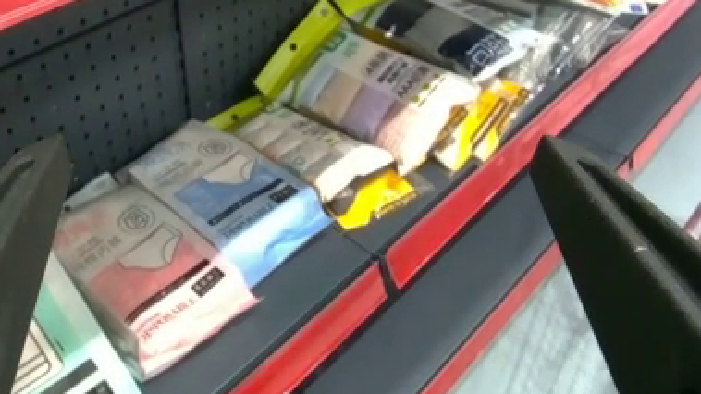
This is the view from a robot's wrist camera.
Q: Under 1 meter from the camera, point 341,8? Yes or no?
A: yes
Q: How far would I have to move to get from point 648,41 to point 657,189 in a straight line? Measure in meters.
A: 0.656
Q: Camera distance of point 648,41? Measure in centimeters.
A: 102.8
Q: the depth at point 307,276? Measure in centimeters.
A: 59.5
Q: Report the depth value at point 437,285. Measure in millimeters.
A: 1092
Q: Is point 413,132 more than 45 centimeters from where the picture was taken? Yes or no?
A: yes
